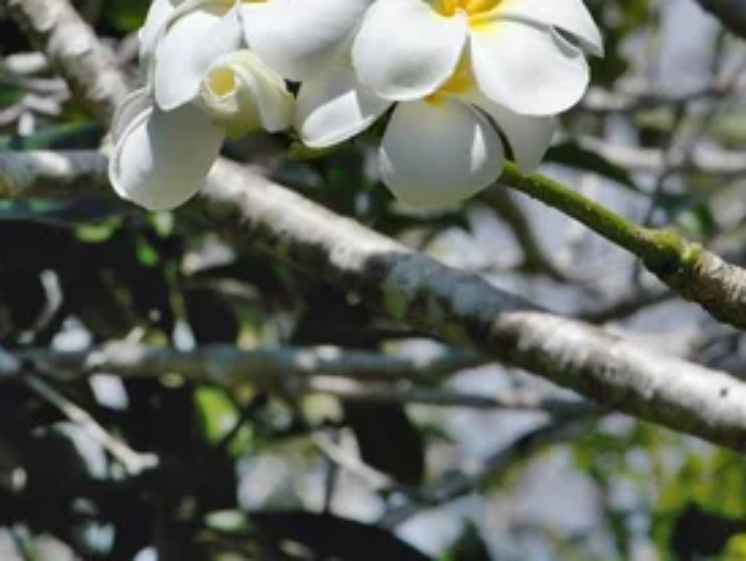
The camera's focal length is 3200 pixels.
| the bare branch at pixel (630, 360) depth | 47 inches. |
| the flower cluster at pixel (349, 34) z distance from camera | 36 inches. |
